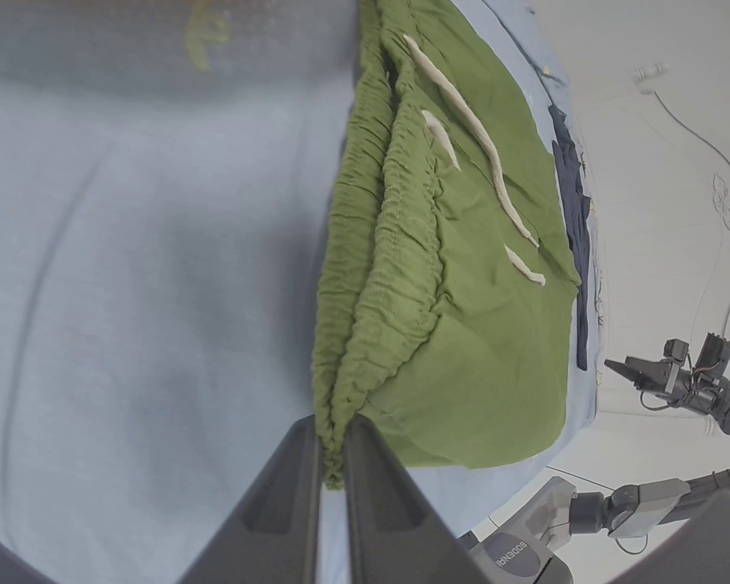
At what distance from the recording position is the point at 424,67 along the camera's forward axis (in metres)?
0.14

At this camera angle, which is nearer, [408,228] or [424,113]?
[408,228]

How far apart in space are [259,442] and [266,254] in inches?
2.88

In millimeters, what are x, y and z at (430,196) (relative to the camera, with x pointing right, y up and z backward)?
(28, 40, -115)

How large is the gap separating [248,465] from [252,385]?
0.03m

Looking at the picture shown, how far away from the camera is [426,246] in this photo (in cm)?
10.4

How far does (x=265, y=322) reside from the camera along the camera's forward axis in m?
0.10

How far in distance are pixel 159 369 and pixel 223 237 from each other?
0.167 ft

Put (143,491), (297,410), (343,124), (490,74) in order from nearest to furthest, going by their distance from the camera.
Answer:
(143,491) → (297,410) → (343,124) → (490,74)

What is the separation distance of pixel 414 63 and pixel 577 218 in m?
0.68

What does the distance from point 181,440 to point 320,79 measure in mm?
174

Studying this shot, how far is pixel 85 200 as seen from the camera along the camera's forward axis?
0.196 ft

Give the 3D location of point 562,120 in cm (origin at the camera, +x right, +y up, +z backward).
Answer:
(58.6, 48.1, -64.8)

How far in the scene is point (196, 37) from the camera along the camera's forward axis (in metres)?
0.08

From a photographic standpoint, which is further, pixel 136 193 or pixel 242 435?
pixel 242 435

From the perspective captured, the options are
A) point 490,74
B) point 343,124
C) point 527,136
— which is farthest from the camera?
point 527,136

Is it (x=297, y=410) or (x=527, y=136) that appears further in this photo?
(x=527, y=136)

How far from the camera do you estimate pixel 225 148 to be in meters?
0.09

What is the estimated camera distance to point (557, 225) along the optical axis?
28.3 centimetres

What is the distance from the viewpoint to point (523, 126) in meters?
0.23

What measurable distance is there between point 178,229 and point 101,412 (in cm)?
6.6

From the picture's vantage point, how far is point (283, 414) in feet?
0.34

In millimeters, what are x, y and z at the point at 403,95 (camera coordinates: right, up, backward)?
(22, 97, -122)
